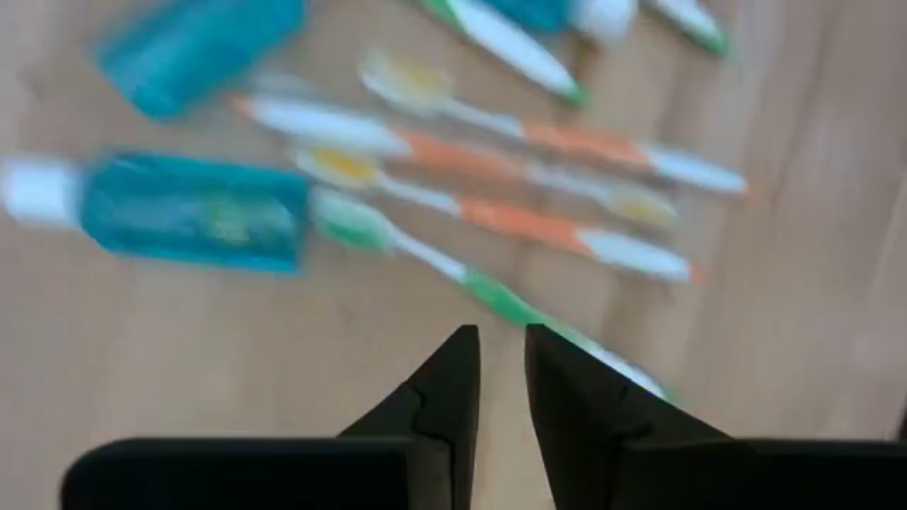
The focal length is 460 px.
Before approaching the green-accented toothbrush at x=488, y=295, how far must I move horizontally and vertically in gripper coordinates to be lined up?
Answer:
3 millimetres right; 25 millimetres down
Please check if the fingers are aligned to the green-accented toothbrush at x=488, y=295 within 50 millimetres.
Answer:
yes
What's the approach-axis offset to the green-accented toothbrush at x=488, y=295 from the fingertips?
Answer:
81 millimetres
